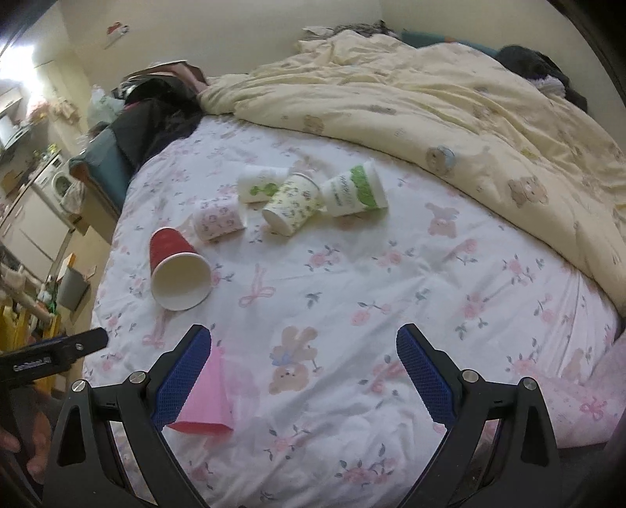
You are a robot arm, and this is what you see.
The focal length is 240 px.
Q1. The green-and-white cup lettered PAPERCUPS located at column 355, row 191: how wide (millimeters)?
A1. 56 millimeters

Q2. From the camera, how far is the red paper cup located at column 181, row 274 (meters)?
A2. 0.281 meters

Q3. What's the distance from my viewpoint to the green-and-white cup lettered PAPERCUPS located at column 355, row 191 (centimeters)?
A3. 29.4 centimeters

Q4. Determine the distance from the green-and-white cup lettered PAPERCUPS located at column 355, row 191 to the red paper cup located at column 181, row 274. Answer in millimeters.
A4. 247 millimeters

